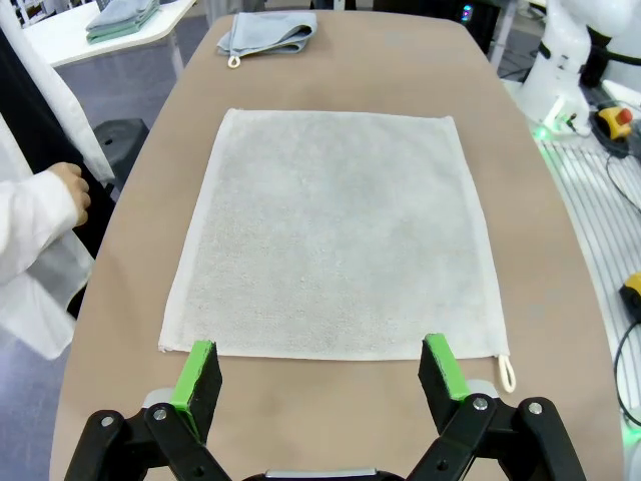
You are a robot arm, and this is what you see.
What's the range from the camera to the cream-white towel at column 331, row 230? 39.3 cm
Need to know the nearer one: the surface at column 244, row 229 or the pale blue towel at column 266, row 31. the surface at column 244, row 229
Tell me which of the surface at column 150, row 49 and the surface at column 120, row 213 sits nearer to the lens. the surface at column 120, row 213
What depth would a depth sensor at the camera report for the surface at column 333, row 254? 37.7 cm
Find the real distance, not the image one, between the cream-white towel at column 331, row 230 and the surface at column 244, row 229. 9.5 cm
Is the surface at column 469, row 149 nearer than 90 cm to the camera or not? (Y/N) Y
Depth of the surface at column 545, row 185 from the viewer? 43.7 cm
